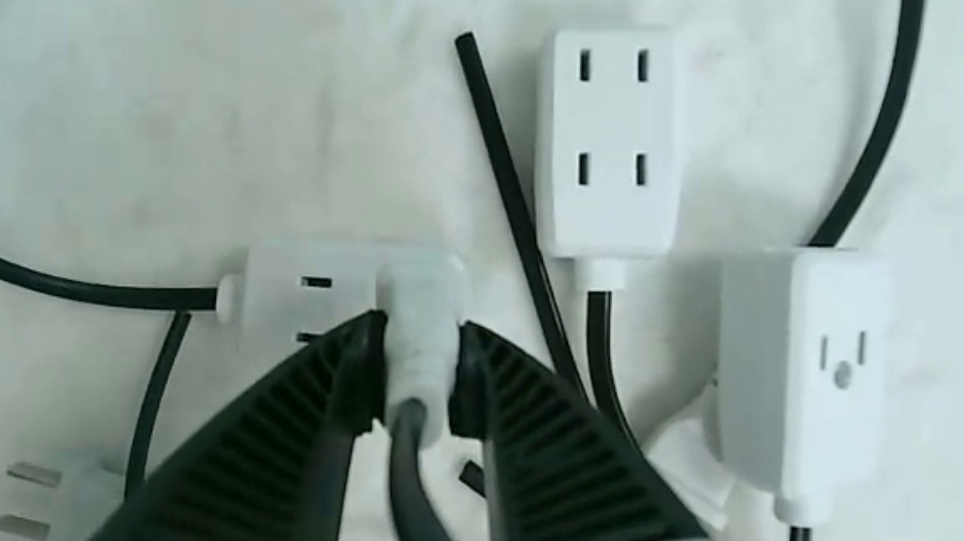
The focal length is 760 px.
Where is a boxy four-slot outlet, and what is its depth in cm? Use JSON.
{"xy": [611, 141], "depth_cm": 16.1}
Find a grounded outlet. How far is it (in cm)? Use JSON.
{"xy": [803, 359], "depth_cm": 14.8}
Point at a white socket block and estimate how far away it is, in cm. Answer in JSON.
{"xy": [295, 297], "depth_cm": 18.7}
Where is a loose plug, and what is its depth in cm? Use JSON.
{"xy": [76, 491], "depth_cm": 18.5}
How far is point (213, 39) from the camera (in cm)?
19.5
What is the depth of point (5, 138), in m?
0.197
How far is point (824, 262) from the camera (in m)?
0.148
